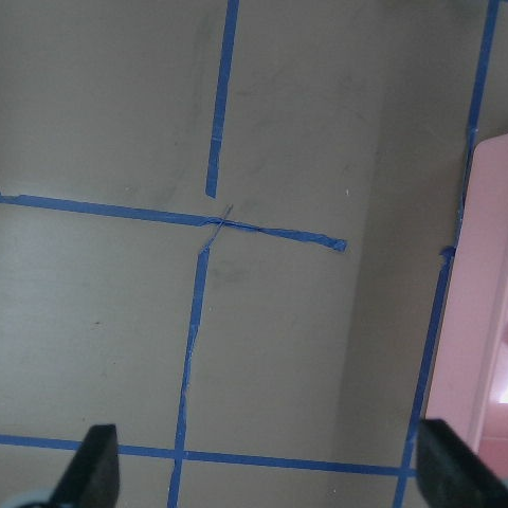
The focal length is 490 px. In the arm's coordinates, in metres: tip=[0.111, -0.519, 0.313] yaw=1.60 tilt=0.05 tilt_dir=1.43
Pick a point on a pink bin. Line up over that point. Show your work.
Pink bin: pixel (499, 397)
Spot straight below the gripper: (225, 281)
Error right in the image ≈ 0.281 m
Error up in the image ≈ -0.130 m
Image right, in the arm's axes = (cos(yaw), sin(yaw)) = (cos(1.60), sin(1.60)) = (-0.029, 1.000)
Image up, in the arm's axes = (-sin(yaw), cos(yaw)) = (-1.000, -0.029)
Move = error right × image right + error up × image up = 0.281 × (-0.029, 1.000) + (-0.130) × (-1.000, -0.029) = (0.122, 0.285) m
Target = tip + move = (0.111, -0.519) + (0.122, 0.285) = (0.233, -0.234) m
Length of the move = √(0.122² + 0.285²) = 0.310 m
Already lined up (within 0.02 m)? 0.310 ≥ 0.02, so no
